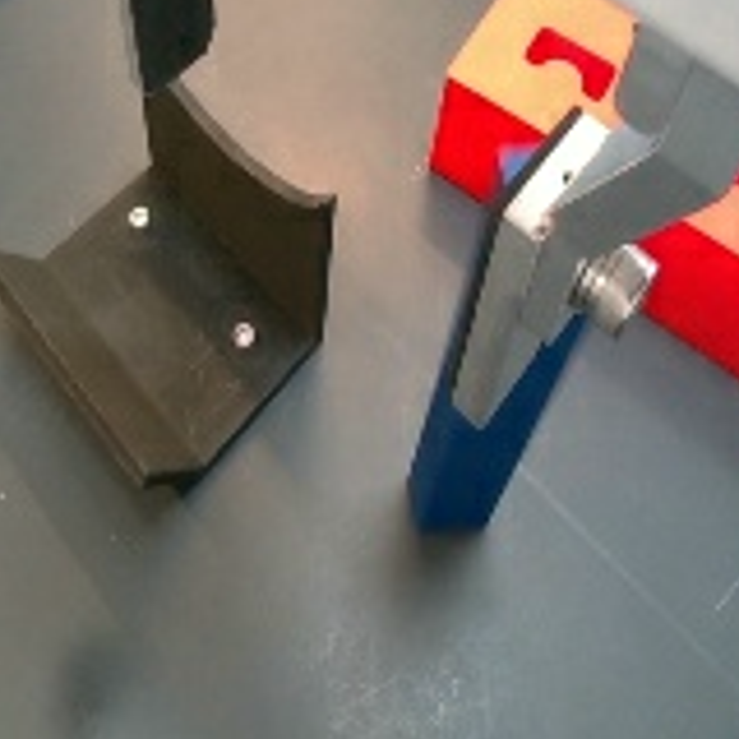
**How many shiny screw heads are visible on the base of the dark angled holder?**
Two

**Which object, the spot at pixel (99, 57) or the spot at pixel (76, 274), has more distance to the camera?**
spot at pixel (99, 57)

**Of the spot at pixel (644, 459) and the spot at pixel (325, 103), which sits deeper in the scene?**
spot at pixel (325, 103)

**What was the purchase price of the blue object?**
The price of the blue object cannot be determined from the photo.

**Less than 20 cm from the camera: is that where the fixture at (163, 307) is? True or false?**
false

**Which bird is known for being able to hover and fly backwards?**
The hummingbird

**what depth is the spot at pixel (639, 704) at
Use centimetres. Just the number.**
29.4

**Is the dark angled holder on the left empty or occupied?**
Empty

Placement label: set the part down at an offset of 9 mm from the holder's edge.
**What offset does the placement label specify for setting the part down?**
The placement label specifies an offset of 9 mm.

